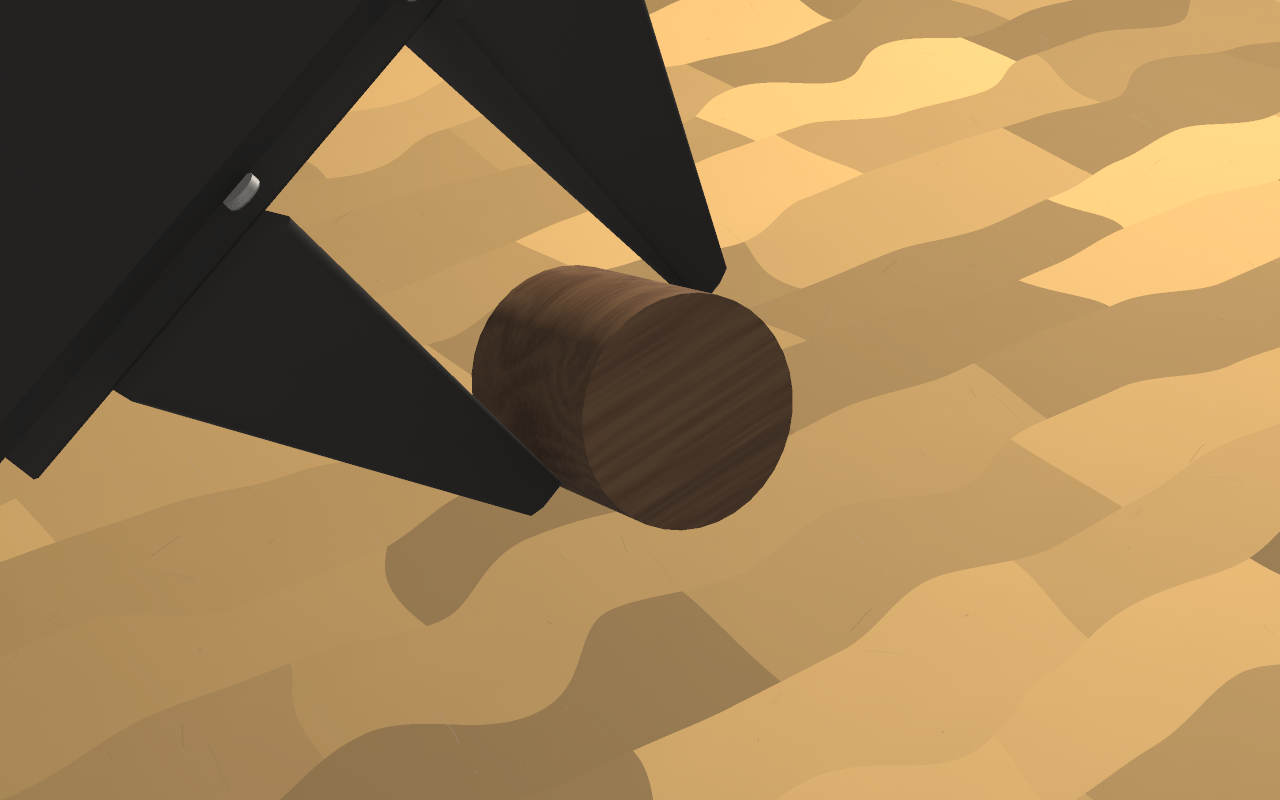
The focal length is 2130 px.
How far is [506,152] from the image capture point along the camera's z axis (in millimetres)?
1141

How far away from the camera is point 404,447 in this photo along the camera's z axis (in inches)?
10.72

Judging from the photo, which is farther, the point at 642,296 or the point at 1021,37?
the point at 1021,37

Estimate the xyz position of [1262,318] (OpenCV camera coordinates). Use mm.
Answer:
(298, -39, 1017)

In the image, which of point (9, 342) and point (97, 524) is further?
point (97, 524)

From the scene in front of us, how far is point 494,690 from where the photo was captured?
0.781m

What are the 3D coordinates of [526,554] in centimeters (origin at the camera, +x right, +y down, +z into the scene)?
(-4.5, 6.2, 84.9)

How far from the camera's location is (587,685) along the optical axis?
784 millimetres

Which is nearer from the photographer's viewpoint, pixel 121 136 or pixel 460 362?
pixel 121 136

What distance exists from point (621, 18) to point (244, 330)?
0.209 ft

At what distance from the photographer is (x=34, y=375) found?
0.800 ft

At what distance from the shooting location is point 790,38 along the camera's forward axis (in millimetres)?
1276

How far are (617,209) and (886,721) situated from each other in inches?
20.37

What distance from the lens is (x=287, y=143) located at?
262 millimetres

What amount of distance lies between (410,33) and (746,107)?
0.939 meters

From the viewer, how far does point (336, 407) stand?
0.264 metres

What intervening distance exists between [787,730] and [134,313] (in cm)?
53.9

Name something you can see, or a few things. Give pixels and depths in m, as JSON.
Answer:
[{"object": "cylinder", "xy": [638, 392], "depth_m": 0.275}]
